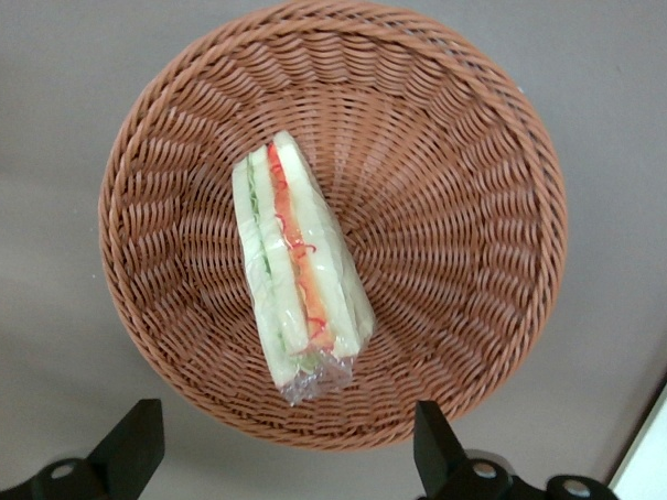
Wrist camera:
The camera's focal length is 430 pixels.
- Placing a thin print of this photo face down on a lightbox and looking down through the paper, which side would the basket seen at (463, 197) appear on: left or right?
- left
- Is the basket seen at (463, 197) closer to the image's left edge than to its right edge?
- no
